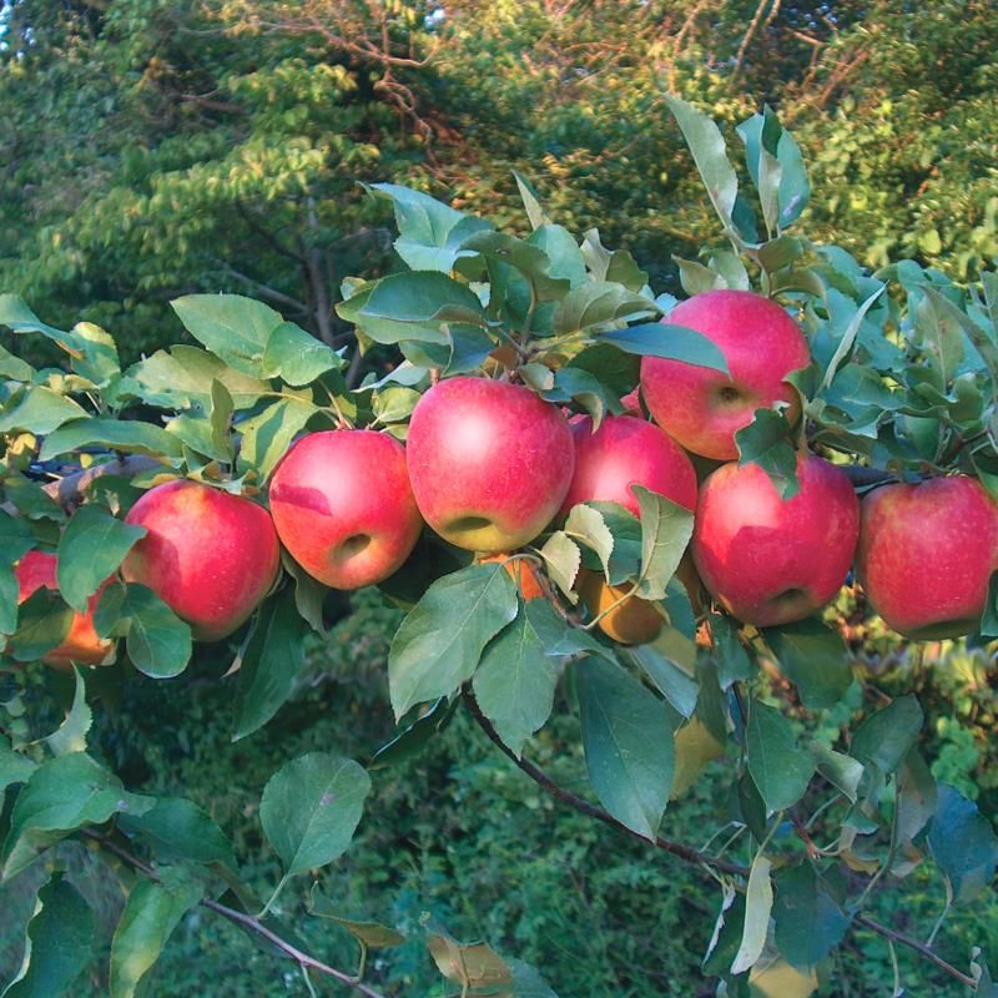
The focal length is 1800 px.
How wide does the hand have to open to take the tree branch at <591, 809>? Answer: 0.6 cm.
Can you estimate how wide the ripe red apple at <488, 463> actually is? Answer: 7.8 cm.
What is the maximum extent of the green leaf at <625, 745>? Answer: 8.0 cm.
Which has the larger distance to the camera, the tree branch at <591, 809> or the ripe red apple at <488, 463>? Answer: The tree branch.
